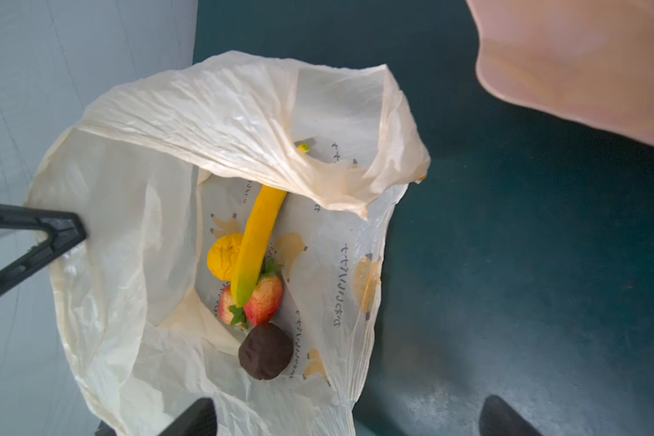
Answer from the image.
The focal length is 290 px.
1. Which half of the picture would contain the orange round fruit at column 222, row 258, left or right, after a flip that keeps the top and bottom edges where they are?
right
2. If I slice the image with a vertical cut through the gripper, which piece, right or left, would not contain the banana?
right
3. Scanning this photo from top to bottom, which of the mouth lifted or the orange round fruit at column 222, row 258 do you reach last?
the orange round fruit
4. To retreat from the orange round fruit at column 222, row 258, should a gripper at the image's centre head right or left in the picture?
right
